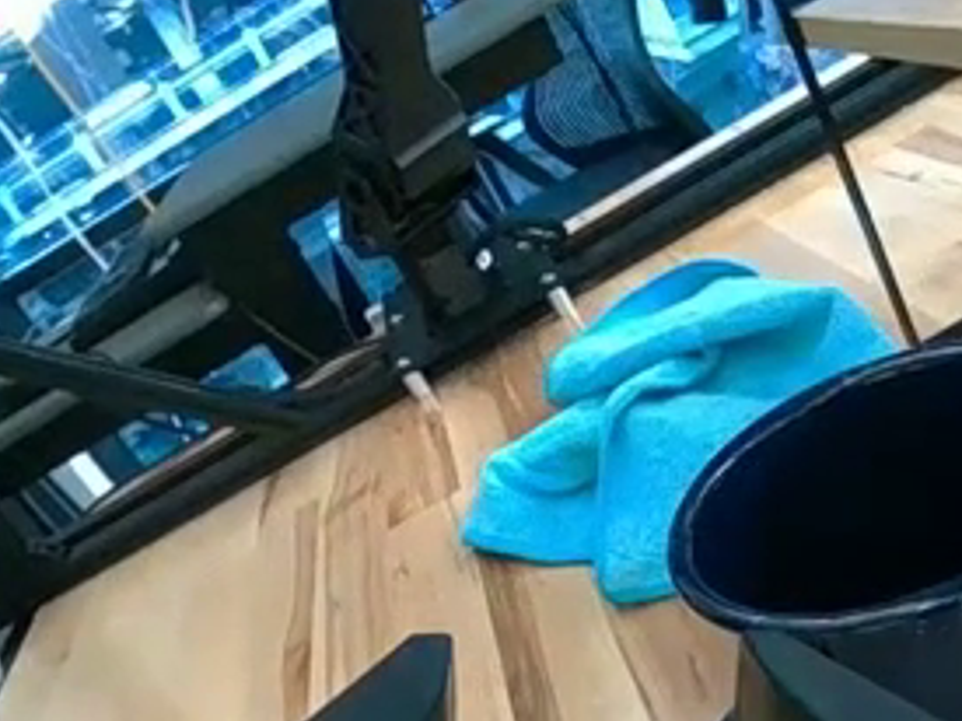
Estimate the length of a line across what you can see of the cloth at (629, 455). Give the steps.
Real span ≈ 16.2 cm
Endpoints: (535, 560), (783, 285)
Span in pixels = √((783 − 535)² + (560 − 285)²) = 370 px
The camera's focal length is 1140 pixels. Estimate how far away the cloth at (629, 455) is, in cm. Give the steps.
Depth = focal length × real span / span in pixels = 1140 × 16.2 / 370 = 49.9 cm
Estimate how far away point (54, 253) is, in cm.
363.3
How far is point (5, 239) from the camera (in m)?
3.591
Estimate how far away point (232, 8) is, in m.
3.479
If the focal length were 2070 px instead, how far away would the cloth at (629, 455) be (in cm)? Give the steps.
Depth = focal length × real span / span in pixels = 2070 × 16.2 / 370 = 90.6 cm
